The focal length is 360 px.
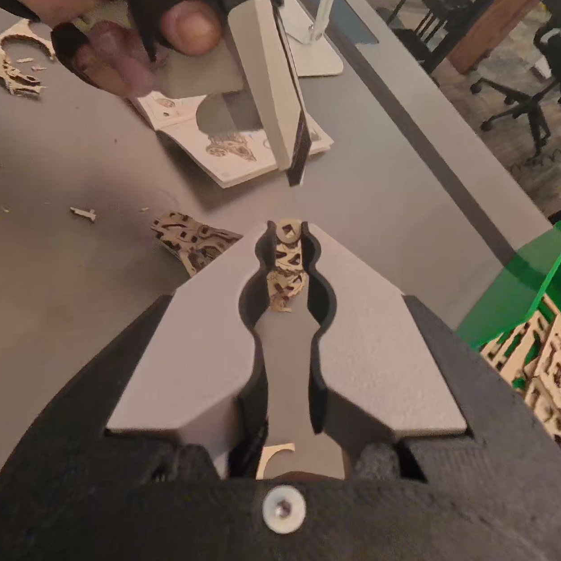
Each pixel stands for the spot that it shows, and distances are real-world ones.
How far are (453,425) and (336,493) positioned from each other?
0.026 m

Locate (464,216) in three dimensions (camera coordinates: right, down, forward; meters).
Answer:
(0.236, -0.084, 0.454)

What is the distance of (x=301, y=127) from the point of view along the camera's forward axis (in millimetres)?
161

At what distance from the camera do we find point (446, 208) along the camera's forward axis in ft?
1.460

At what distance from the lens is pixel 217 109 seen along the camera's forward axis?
0.192 m

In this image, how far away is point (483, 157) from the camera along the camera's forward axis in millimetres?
547

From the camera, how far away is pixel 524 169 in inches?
86.37

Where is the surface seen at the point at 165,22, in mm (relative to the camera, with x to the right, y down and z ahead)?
(-48, -108, 145)

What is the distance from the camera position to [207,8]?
0.142 metres

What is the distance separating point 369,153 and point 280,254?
25.7 cm

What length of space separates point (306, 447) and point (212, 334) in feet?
0.651

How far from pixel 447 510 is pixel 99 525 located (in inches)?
1.84

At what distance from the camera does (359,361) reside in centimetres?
7.7

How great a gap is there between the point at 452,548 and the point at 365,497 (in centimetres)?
1.2

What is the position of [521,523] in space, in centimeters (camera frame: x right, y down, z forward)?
(3.4, 3.4, 5.3)

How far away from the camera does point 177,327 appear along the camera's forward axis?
85 mm

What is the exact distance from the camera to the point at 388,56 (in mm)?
558
